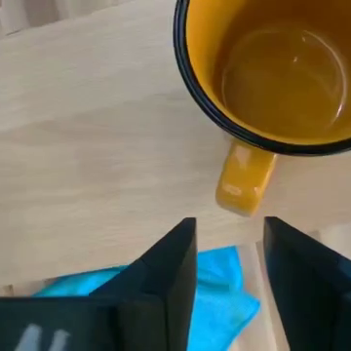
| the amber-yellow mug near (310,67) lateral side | right |
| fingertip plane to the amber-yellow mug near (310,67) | 12.2 cm |
